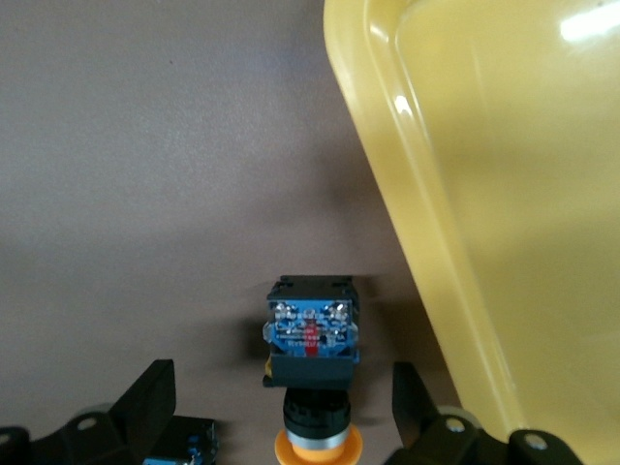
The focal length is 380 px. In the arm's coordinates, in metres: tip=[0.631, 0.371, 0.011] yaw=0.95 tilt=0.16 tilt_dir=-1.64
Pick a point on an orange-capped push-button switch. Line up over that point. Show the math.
Orange-capped push-button switch: at (310, 388)
Going straight down, the gripper lands at: (287, 370)
Offset right in the picture ≈ 0.011 m
Offset up in the picture ≈ -0.002 m
Picture right, in the arm's axes = (cos(yaw), sin(yaw)) = (cos(0.95), sin(0.95)) = (0.582, 0.813)
Picture up, in the arm's axes = (-sin(yaw), cos(yaw)) = (-0.813, 0.582)
Move = offset right · picture right + offset up · picture up = 0.011 · (0.582, 0.813) + (-0.002) · (-0.813, 0.582) = (0.008, 0.008) m
New position = tip + move = (0.631, 0.371) + (0.008, 0.008) = (0.639, 0.379) m
Distance to move = √(0.008² + 0.008²) = 0.011 m
Lined up before the move (within 0.02 m)? 0.011 < 0.02, so yes
